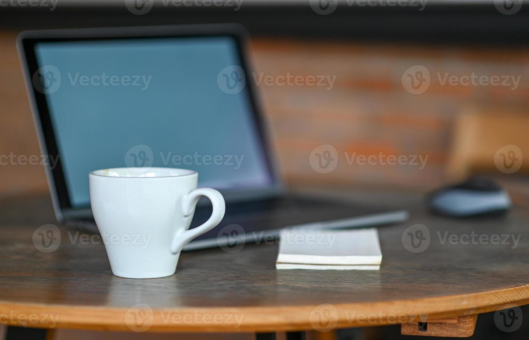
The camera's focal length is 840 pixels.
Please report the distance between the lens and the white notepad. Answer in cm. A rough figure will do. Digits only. 68
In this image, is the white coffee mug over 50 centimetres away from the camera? yes
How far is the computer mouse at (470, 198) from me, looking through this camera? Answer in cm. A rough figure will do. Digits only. 87
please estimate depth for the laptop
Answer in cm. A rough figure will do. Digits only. 92
